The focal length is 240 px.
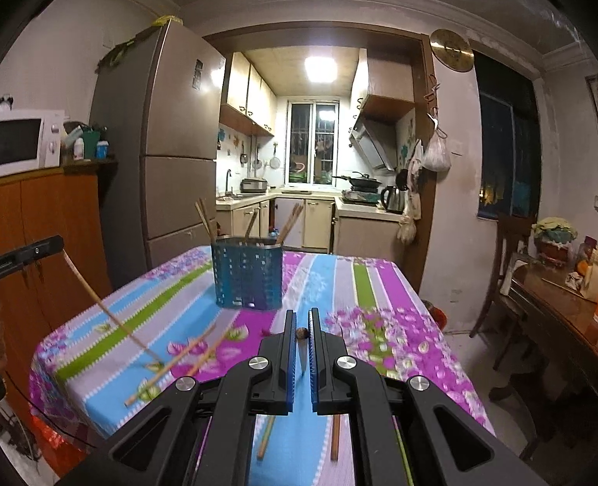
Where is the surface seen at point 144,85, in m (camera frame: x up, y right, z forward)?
(0.691, -0.663, 0.698)

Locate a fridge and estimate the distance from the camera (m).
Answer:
[173,163], 0.934 m

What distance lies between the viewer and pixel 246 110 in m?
2.110

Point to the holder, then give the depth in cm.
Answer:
[247,278], 46.0 cm

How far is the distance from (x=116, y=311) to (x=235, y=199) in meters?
1.791

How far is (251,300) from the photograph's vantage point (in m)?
0.473

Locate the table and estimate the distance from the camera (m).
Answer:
(332, 276), 0.671 m

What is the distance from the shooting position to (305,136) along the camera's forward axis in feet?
11.228

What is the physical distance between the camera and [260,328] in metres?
0.418

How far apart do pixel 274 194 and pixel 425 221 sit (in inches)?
81.76

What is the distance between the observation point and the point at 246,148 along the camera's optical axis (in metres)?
3.229

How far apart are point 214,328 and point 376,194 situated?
2.016 m

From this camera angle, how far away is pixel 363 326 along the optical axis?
0.426m

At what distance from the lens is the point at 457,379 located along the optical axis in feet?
0.856

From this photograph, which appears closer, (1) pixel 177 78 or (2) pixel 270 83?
(1) pixel 177 78

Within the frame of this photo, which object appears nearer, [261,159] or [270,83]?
[270,83]

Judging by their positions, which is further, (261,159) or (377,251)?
(261,159)

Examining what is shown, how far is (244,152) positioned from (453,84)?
278.7cm

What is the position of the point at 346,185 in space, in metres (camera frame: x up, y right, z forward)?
(0.819, 0.672, 3.291)

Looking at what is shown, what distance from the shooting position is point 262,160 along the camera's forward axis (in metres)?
3.430
